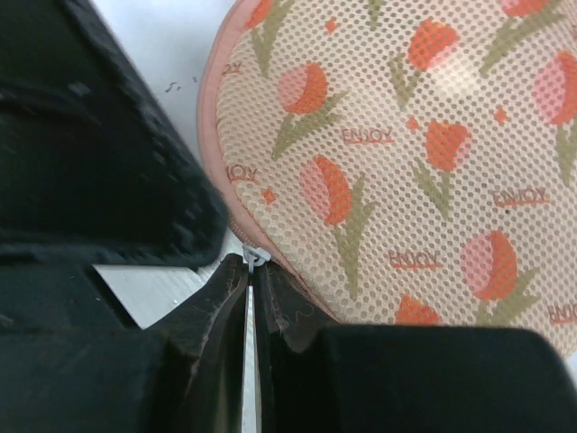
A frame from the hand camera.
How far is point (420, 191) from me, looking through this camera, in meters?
0.154 meters.
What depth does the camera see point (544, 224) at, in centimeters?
Approximately 15.6 centimeters.
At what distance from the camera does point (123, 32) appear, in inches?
Its depth is about 9.7 inches.
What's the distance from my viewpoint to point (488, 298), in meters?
The depth is 0.147 meters.
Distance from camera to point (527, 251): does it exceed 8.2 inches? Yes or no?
no
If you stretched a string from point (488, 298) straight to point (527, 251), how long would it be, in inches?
Somewhere around 1.0 inches.
